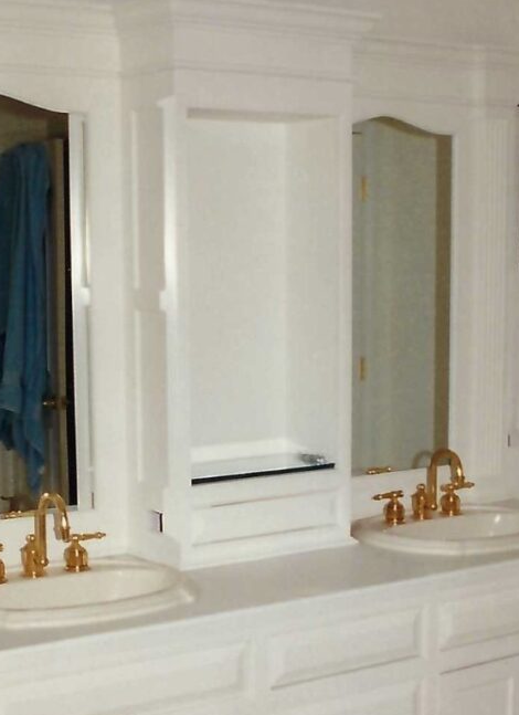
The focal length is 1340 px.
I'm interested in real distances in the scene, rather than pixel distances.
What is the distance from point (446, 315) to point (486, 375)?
0.18 m

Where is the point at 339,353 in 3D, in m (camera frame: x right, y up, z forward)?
(0.17, 0.01, 2.87)

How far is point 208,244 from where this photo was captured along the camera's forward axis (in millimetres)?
2871

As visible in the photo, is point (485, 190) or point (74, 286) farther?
point (485, 190)

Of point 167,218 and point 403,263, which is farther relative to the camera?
point 403,263

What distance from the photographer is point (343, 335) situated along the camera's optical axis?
287 centimetres

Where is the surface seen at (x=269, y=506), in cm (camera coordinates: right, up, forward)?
(2, -31, 278)

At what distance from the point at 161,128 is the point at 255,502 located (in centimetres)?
77

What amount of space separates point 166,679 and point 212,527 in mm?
414

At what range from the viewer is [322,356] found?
2.90m

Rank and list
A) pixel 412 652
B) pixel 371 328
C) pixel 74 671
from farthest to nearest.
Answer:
pixel 371 328 → pixel 412 652 → pixel 74 671

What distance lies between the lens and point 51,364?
8.85 feet

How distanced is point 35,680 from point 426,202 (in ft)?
5.14

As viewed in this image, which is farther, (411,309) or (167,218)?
(411,309)

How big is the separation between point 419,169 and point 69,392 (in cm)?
104

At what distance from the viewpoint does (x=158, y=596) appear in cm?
239

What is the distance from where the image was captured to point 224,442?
292cm

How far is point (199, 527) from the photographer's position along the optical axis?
2.68m

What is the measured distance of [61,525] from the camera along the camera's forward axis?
2608mm

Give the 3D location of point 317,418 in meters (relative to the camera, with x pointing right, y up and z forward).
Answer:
(0.13, -0.13, 2.91)

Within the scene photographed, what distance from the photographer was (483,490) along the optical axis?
3324mm

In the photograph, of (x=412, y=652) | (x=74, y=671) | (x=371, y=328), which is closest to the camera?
(x=74, y=671)

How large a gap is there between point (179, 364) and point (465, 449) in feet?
3.23
